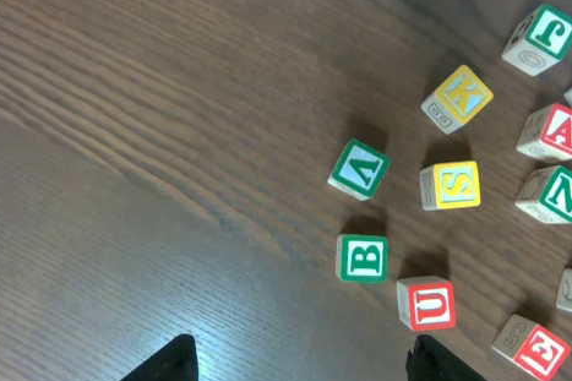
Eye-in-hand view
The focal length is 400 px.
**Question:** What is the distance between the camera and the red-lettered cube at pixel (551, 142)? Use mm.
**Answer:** Around 265 mm

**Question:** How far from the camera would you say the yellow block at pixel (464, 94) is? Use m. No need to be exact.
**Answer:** Around 0.26 m

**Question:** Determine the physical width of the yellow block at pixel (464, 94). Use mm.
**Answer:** Around 30 mm

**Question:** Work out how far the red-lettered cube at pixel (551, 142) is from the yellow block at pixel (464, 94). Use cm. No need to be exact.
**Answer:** Around 7 cm

